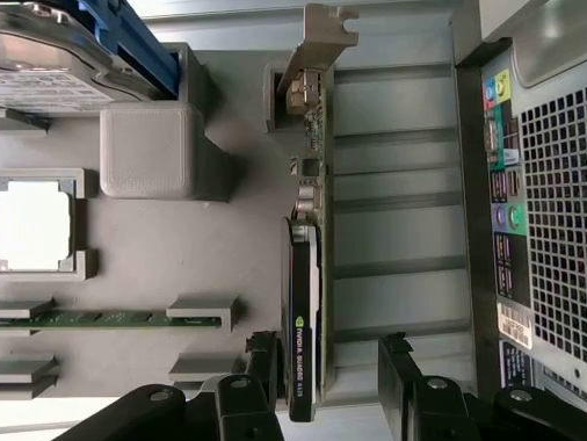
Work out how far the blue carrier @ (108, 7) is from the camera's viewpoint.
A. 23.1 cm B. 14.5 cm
B
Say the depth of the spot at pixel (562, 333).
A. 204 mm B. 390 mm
A
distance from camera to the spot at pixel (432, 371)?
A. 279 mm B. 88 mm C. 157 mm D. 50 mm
A
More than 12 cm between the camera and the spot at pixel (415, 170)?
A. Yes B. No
A
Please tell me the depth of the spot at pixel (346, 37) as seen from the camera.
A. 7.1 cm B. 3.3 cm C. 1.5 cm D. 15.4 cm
D
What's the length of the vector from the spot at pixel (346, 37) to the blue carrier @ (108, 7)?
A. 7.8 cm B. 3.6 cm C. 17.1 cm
A
